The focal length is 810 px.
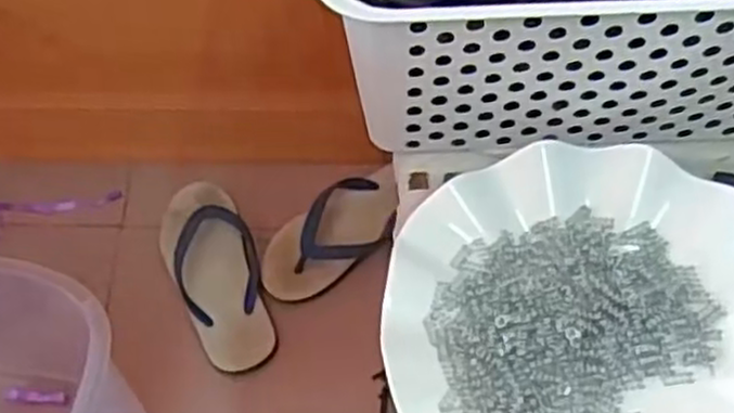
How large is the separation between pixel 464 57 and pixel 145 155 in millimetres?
706

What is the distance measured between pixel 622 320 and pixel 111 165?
0.770 meters

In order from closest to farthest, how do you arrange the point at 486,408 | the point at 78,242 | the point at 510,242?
the point at 486,408 → the point at 510,242 → the point at 78,242

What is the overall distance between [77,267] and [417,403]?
0.706 metres

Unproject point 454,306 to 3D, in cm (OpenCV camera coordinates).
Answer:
(3.9, 4.4, 35.7)

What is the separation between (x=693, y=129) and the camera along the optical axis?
1.309 feet

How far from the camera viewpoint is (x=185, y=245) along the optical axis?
0.912m

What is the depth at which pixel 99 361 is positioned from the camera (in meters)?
0.630

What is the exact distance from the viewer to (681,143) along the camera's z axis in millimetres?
403

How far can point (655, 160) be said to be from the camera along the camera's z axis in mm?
387

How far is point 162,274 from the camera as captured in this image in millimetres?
927

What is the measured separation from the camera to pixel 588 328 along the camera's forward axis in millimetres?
352

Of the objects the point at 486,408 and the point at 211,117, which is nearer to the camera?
the point at 486,408

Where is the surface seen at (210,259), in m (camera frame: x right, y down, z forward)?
(-0.173, 0.060, 0.909)

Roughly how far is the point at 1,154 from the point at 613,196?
83.1 centimetres

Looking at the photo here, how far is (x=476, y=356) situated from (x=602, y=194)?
4.08 inches

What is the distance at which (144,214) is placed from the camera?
0.973 m

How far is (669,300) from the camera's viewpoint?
14.12 inches

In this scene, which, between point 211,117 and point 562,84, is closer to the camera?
point 562,84

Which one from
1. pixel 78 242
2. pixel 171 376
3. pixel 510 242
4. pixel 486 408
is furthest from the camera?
pixel 78 242

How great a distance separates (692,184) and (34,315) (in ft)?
2.402

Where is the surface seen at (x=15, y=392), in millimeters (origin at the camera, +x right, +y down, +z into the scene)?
(-367, 196, 851)
